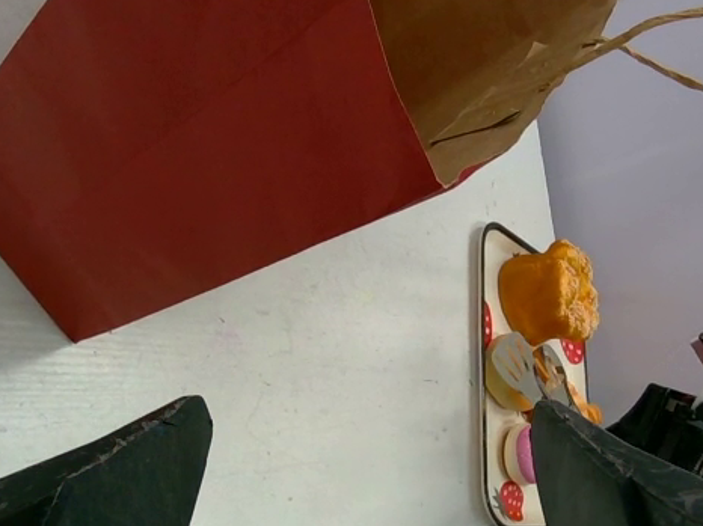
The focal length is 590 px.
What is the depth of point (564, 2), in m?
0.380
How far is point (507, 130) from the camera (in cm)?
21.7
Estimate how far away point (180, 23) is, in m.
0.180
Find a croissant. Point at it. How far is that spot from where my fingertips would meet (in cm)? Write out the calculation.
Where the fingertips would meet: at (367, 411), depth ≈ 14.9 cm
Croissant: at (548, 294), depth ≈ 68.0 cm
Ahead = object depth − fingertip depth = 68.0 − 14.9 = 53.1 cm
Right of the fingertips ≈ 18.9 cm
Down from the fingertips ≈ -7.4 cm
Total distance = √(ahead² + right² + down²) = √(53.1² + 18.9² + (-7.4)²) = 56.8 cm
